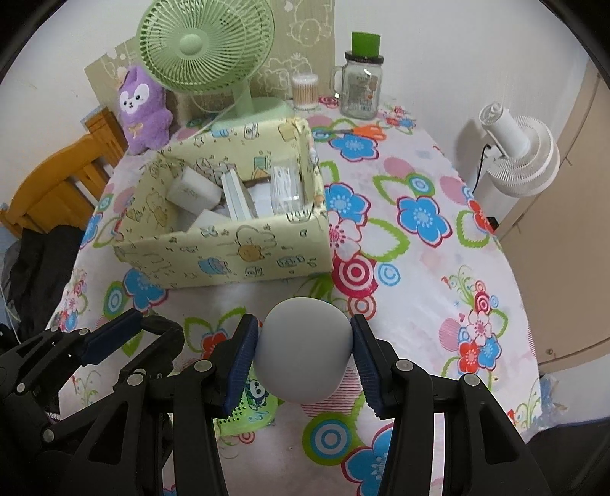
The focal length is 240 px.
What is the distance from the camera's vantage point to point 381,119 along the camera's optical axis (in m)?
0.41

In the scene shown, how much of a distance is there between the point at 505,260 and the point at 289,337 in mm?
325

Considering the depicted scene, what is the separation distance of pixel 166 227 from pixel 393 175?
32.1 cm

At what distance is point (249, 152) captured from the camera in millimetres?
259

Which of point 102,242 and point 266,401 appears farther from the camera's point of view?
point 102,242

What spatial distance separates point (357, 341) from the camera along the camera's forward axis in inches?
3.95

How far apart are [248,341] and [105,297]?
11.86 inches

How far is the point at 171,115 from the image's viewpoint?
380 mm

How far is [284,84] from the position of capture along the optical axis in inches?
17.20

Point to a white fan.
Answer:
[522,157]

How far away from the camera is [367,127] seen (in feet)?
1.27

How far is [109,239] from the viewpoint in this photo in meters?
0.30

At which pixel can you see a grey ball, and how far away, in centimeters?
(305,349), 10.3 centimeters

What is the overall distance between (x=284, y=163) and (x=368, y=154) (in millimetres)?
154

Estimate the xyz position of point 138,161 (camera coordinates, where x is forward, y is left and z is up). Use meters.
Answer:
(0.398, 0.372, 0.224)

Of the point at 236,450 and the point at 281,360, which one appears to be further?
the point at 236,450

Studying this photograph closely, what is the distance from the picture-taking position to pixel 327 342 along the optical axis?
10.4 cm

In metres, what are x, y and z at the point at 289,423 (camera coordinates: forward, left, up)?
(0.180, 0.013, -0.150)

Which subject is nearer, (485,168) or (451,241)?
(451,241)
